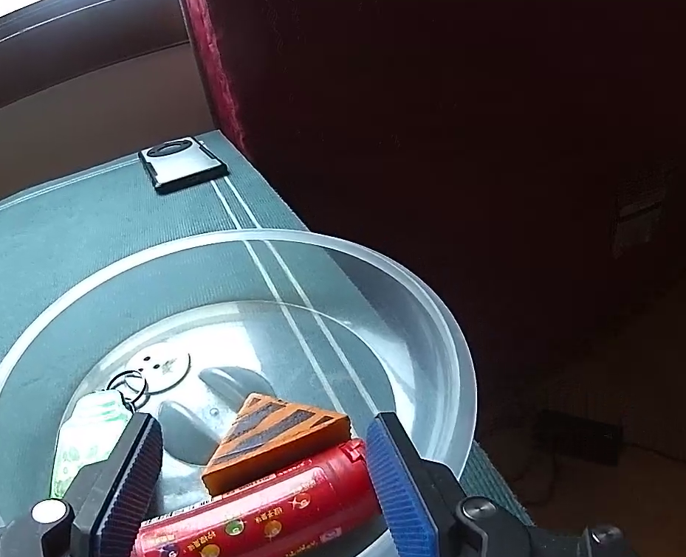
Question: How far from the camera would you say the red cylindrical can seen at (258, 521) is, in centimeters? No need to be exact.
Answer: 13 centimeters

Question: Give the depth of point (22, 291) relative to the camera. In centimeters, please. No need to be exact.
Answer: 30 centimeters

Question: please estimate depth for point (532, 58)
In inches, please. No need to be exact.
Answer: 24 inches

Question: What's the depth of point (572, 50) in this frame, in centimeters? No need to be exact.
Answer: 64 centimeters

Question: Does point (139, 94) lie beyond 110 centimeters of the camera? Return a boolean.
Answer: false

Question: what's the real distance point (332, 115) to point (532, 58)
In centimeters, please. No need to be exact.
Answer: 36 centimeters

